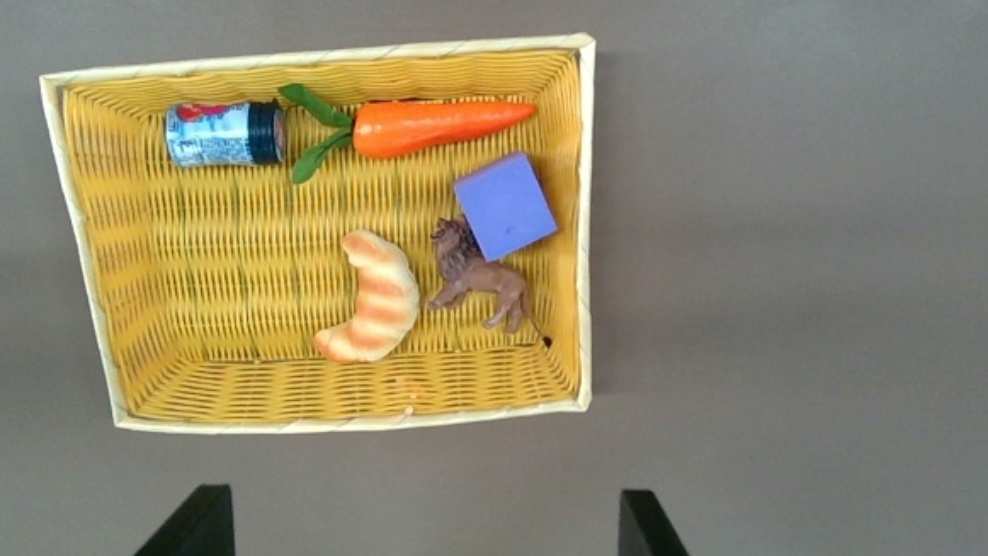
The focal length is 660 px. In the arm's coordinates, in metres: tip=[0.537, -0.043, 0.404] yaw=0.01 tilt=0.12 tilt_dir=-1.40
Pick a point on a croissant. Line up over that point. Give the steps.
Croissant: pixel (388, 300)
Where the gripper would land: (449, 227)
Offset right in the picture ≈ -0.051 m
Offset up in the picture ≈ -0.055 m
Picture right, in the arm's axes = (cos(yaw), sin(yaw)) = (cos(0.01), sin(0.01)) = (1.000, 0.010)
Picture up, in the arm's axes = (-sin(yaw), cos(yaw)) = (-0.010, 1.000)
Move = offset right × picture right + offset up × picture up = -0.051 × (1.000, 0.010) + (-0.055) × (-0.010, 1.000) = (-0.050, -0.056) m
Goal = tip + move = (0.537, -0.043) + (-0.050, -0.056) = (0.487, -0.099) m
Length of the move = √((-0.050)² + (-0.056)²) = 0.075 m
Lined up already (within 0.02 m)? 0.075 ≥ 0.02, so no
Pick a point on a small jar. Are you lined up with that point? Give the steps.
Small jar: pixel (240, 133)
Where the gripper would land: (449, 227)
Offset right in the picture ≈ -0.151 m
Offset up in the picture ≈ 0.079 m
Picture right, in the arm's axes = (cos(yaw), sin(yaw)) = (cos(0.01), sin(0.01)) = (1.000, 0.010)
Picture up, in the arm's axes = (-sin(yaw), cos(yaw)) = (-0.010, 1.000)
Move = offset right × picture right + offset up × picture up = -0.151 × (1.000, 0.010) + 0.079 × (-0.010, 1.000) = (-0.152, 0.077) m
Goal = tip + move = (0.537, -0.043) + (-0.152, 0.077) = (0.385, 0.034) m
Length of the move = √((-0.152)² + 0.077²) = 0.170 m
Lined up (within 0.02 m)? 0.170 ≥ 0.02, so no
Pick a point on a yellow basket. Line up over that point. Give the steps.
Yellow basket: pixel (218, 269)
Where the gripper would land: (449, 227)
Offset right in the picture ≈ -0.197 m
Offset up in the picture ≈ -0.036 m
Picture right, in the arm's axes = (cos(yaw), sin(yaw)) = (cos(0.01), sin(0.01)) = (1.000, 0.010)
Picture up, in the arm's axes = (-sin(yaw), cos(yaw)) = (-0.010, 1.000)
Move = offset right × picture right + offset up × picture up = -0.197 × (1.000, 0.010) + (-0.036) × (-0.010, 1.000) = (-0.197, -0.038) m
Goal = tip + move = (0.537, -0.043) + (-0.197, -0.038) = (0.340, -0.081) m
Length of the move = √((-0.197)² + (-0.038)²) = 0.201 m
Lined up already (within 0.02 m)? 0.201 ≥ 0.02, so no
